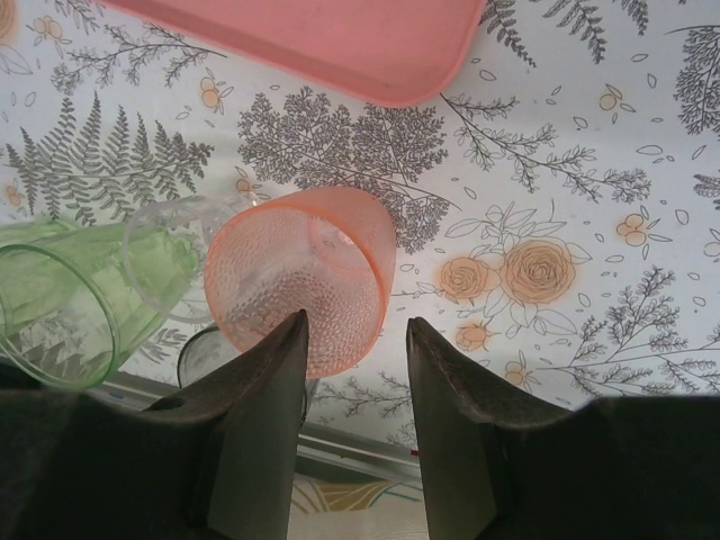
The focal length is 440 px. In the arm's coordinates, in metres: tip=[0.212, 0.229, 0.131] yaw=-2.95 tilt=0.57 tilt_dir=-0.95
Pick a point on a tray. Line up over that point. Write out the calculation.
Tray: pixel (390, 53)
Spot straight below the gripper: (385, 278)
Gap right in the image ≈ -0.014 m
Gap up in the image ≈ 0.094 m
Image right, in the arm's axes = (cos(yaw), sin(yaw)) = (cos(-2.95), sin(-2.95)) = (-0.982, -0.190)
Image up, in the arm's axes = (-sin(yaw), cos(yaw)) = (0.190, -0.982)
Move = gap right × image right + gap up × image up = -0.014 × (-0.982, -0.190) + 0.094 × (0.190, -0.982) = (0.032, -0.090) m
Goal = tip + move = (0.212, 0.229) + (0.032, -0.090) = (0.244, 0.139) m
Distance to move = √(0.032² + (-0.090)²) = 0.096 m
Lined up before moving (within 0.02 m)? 0.096 ≥ 0.02, so no
